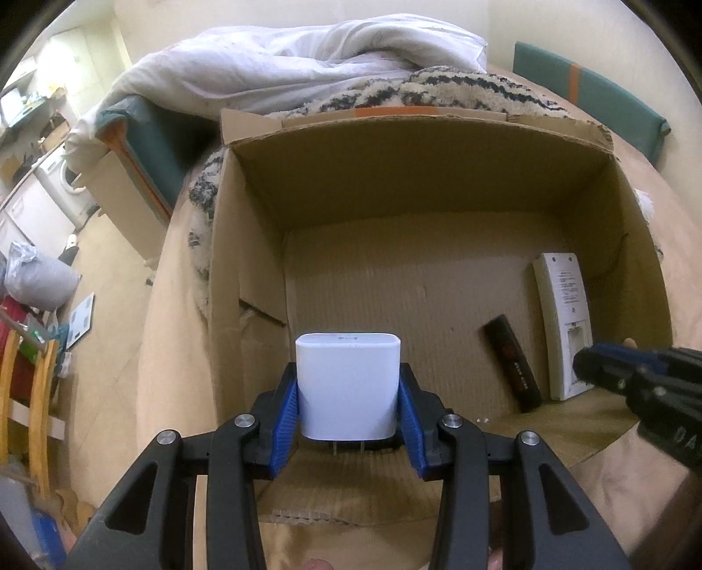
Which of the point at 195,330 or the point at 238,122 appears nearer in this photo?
the point at 238,122

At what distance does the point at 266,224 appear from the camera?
177 millimetres

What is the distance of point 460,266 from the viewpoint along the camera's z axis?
20.2 centimetres

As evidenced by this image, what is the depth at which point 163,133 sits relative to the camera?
320 millimetres

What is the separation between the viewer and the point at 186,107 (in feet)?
0.986

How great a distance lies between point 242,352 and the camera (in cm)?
12.1

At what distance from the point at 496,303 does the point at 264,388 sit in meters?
0.178

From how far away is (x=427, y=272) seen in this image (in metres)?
0.203

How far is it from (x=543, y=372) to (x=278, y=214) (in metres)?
0.245

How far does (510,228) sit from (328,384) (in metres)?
0.211

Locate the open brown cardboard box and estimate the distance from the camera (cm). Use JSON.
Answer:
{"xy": [421, 176], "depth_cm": 16.5}

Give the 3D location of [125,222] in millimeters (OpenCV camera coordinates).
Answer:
(-700, -239, 612)

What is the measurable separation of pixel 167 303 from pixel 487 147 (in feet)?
1.095

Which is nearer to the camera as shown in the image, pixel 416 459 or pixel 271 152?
pixel 416 459

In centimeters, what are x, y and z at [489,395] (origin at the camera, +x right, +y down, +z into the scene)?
(10.6, 7.3, 17.3)

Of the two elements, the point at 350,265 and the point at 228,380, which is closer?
the point at 228,380

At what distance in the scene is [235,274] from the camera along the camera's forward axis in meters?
0.124

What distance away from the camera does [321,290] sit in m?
0.206
